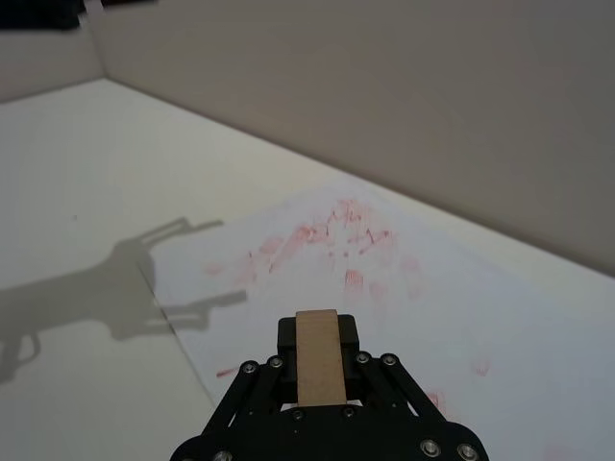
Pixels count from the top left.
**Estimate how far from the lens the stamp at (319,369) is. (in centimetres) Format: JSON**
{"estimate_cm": 14.2}

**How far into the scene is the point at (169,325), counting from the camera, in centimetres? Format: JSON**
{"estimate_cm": 23.9}

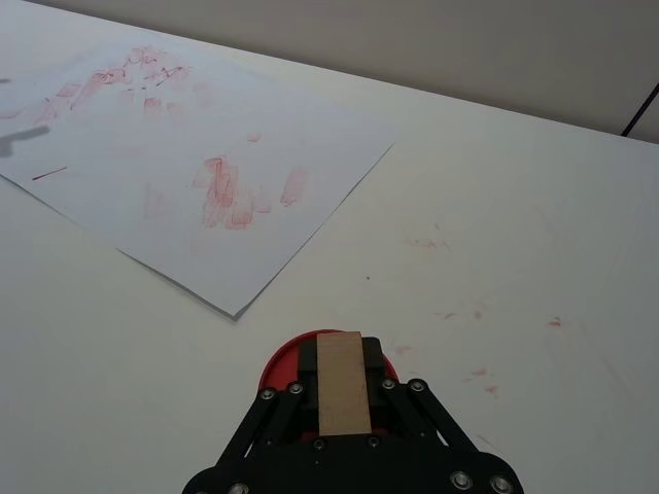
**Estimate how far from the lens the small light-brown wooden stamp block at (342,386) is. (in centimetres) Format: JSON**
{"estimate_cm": 14.4}

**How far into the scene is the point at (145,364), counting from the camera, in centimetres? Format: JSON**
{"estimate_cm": 19.2}

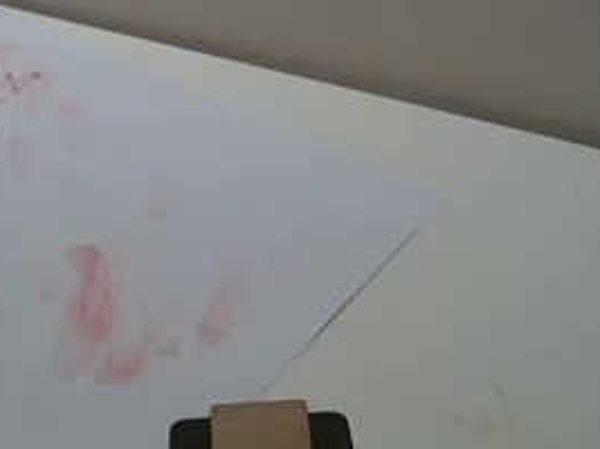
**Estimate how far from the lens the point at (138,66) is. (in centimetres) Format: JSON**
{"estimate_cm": 45.5}

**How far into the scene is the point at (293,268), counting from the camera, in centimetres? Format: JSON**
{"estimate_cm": 35.2}

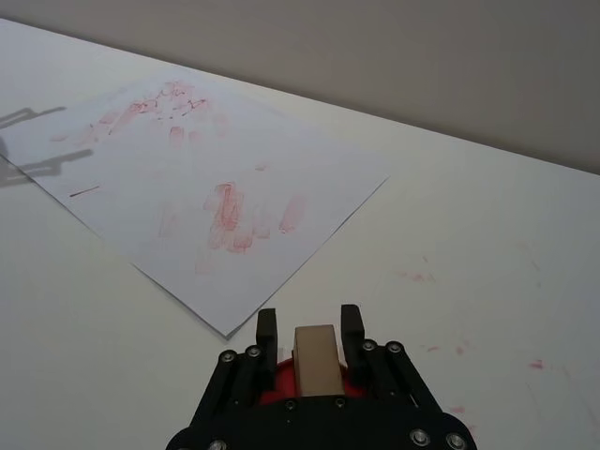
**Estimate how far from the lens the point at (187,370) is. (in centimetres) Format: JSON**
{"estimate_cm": 19.9}

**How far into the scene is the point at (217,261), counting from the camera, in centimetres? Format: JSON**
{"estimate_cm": 25.1}

